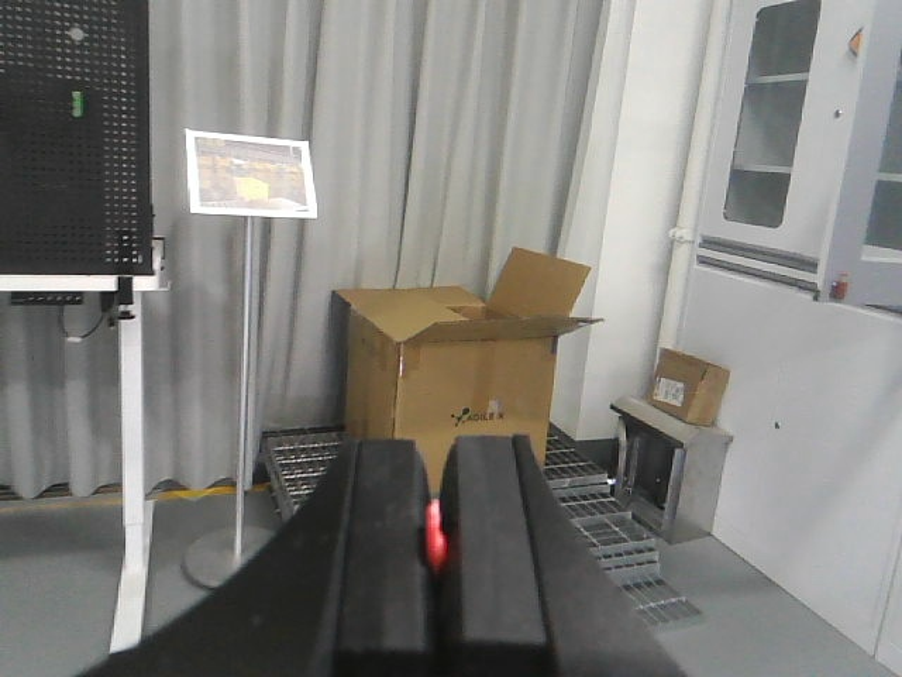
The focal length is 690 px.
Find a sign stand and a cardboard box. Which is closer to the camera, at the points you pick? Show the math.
Sign stand: pixel (250, 172), depth ≈ 163.7 cm
Cardboard box: pixel (451, 373), depth ≈ 185.0 cm
Compare the depths: 163.7 < 185.0
Closer: sign stand
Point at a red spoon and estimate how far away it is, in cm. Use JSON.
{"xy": [434, 536], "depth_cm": 9.8}
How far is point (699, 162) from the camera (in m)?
2.369
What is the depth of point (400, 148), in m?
2.319
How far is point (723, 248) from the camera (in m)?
2.254
